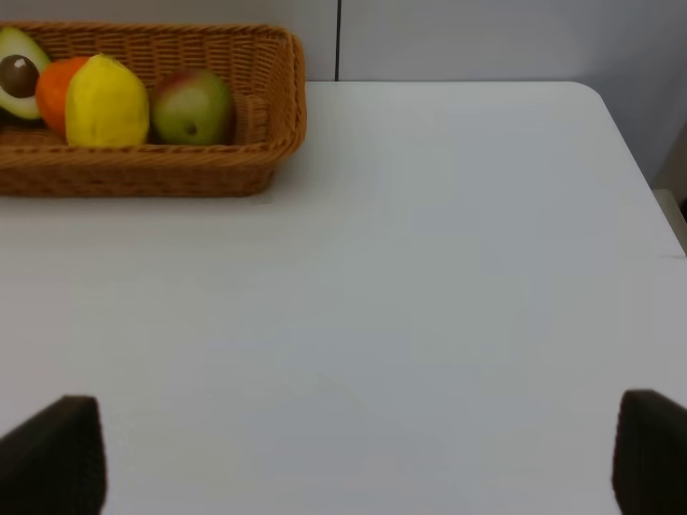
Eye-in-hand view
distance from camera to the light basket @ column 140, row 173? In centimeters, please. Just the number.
52
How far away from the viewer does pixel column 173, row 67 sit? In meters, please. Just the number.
0.64
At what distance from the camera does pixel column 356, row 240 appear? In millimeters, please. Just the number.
524
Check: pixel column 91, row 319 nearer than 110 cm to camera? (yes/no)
yes
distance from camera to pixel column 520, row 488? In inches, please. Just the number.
15
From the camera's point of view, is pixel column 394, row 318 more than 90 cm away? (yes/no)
no
